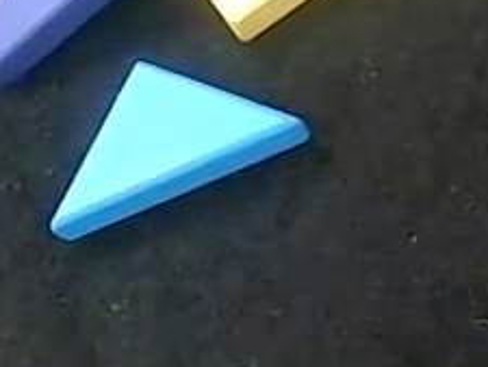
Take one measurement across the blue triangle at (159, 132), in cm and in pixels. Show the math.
True size ≈ 2.5 cm
Edge pixels: (133, 70), (185, 194)
Apparent size = √((185 − 133)² + (194 − 70)²) = 134 px
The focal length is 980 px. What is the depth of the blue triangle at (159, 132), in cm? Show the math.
Depth = focal length × true size ÷ apparent size = 980 × 2.5 ÷ 134 = 18.3 cm
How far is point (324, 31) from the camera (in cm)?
18.0
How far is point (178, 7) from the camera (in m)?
0.189
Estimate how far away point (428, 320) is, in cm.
16.0
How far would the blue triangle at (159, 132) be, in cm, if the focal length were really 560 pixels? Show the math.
Depth = focal length × true size ÷ apparent size = 560 × 2.5 ÷ 134 = 10.4 cm
